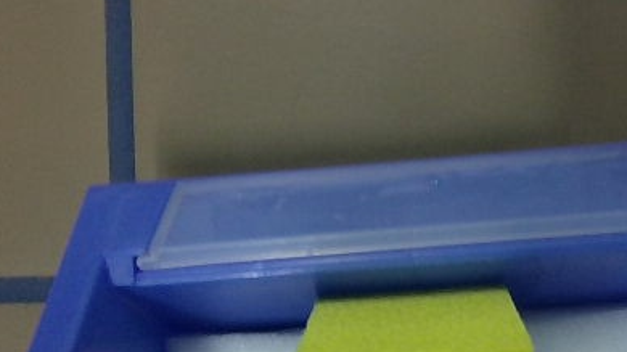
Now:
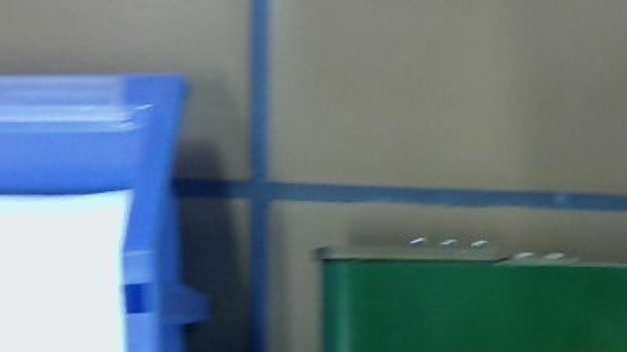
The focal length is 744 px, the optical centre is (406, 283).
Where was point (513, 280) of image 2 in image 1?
out of view
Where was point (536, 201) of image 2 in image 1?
out of view
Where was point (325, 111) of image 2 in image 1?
out of view
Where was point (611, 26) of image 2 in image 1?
out of view
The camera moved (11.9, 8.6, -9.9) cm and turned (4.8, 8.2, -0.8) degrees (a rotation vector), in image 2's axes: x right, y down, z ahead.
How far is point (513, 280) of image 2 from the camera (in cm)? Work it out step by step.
Same point in image 1: out of view, so can't triangulate
Estimated depth ~ 31.9 cm
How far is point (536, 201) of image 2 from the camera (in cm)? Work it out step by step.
Same point in image 1: out of view, so can't triangulate
Estimated depth ~ 39.8 cm
